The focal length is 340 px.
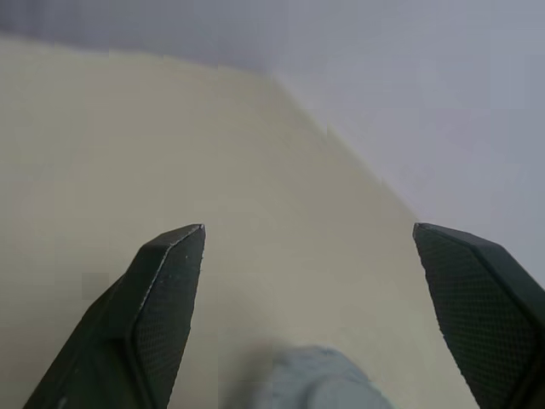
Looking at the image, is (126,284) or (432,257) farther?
(432,257)

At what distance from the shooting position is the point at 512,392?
6.3cm

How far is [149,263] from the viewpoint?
6.9cm

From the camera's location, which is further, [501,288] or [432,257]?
[432,257]

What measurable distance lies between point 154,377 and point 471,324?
0.224 feet

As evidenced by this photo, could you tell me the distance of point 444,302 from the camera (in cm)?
8.5

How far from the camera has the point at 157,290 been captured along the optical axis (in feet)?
0.216

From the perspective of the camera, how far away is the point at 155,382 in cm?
6.6

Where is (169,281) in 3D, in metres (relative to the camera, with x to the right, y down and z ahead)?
(-0.022, 0.016, 0.073)

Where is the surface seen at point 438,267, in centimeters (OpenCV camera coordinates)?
(4.4, 1.6, 8.9)

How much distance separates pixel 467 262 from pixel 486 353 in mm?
19

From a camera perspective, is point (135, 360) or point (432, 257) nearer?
point (135, 360)

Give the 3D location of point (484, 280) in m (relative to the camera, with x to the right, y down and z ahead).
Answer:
(0.044, 0.015, 0.069)

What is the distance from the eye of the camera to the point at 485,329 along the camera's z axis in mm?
70

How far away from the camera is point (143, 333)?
61 millimetres

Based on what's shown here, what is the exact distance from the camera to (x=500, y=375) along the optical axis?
6.6 cm

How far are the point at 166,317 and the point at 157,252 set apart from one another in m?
0.014

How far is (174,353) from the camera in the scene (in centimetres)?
7.6

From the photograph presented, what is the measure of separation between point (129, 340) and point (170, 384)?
0.97 inches

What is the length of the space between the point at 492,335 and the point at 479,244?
0.019m

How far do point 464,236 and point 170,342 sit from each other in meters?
0.074
